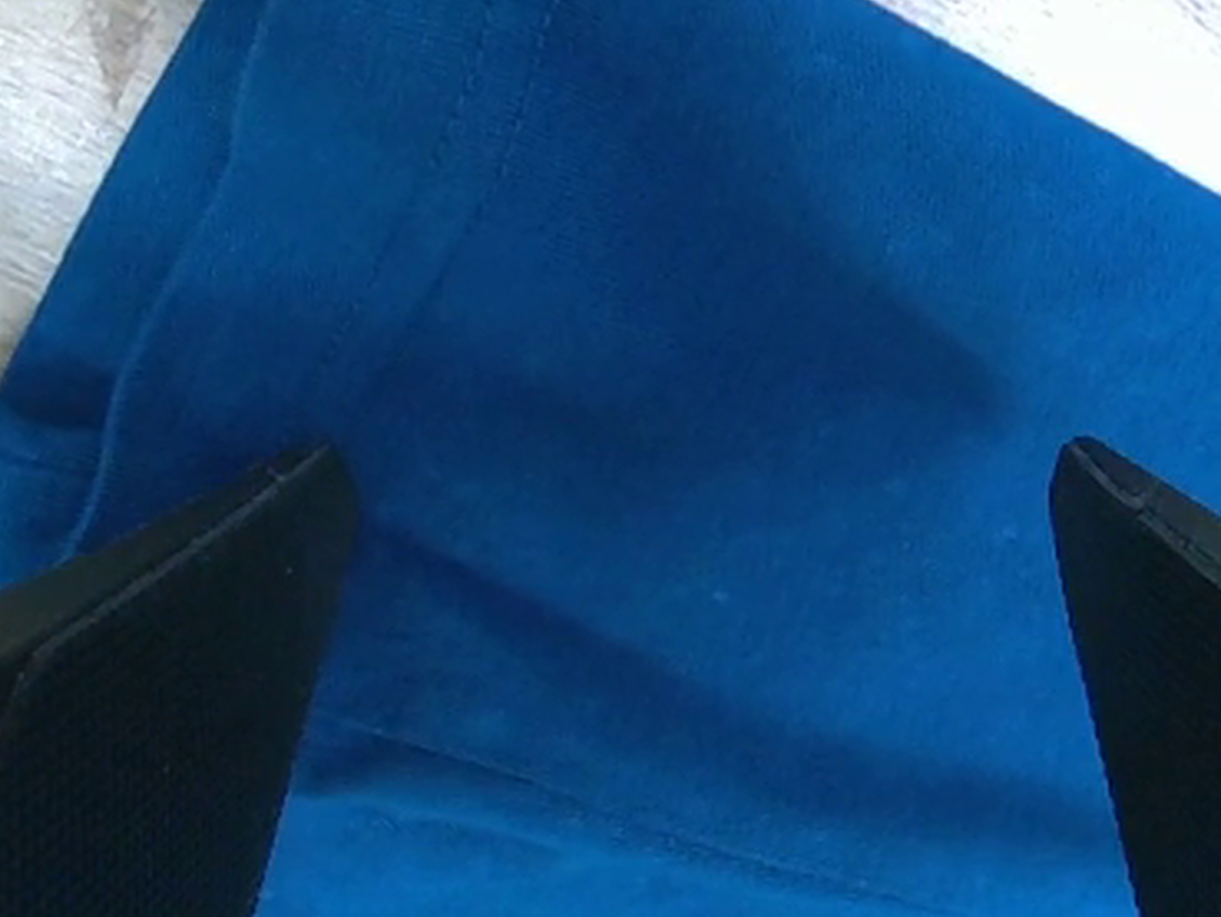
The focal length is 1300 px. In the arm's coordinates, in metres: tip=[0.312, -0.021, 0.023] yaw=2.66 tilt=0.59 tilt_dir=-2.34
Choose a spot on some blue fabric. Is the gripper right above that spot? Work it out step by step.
Blue fabric: pixel (696, 306)
Spot straight below the gripper: (680, 438)
Error right in the picture ~ 0.002 m
Error up in the picture ~ 0.017 m
Picture right, in the arm's axes = (cos(yaw), sin(yaw)) = (cos(2.66), sin(2.66)) = (-0.886, 0.463)
Picture up, in the arm's axes = (-sin(yaw), cos(yaw)) = (-0.463, -0.886)
Move = error right * picture right + error up * picture up = 0.002 * (-0.886, 0.463) + 0.017 * (-0.463, -0.886) = (-0.010, -0.014) m
New position = tip + move = (0.312, -0.021) + (-0.010, -0.014) = (0.302, -0.035) m
Length of the move = sqrt((-0.010)**2 + (-0.014)**2) = 0.017 m
Lined up (within 0.02 m)? 0.017 < 0.02, so yes
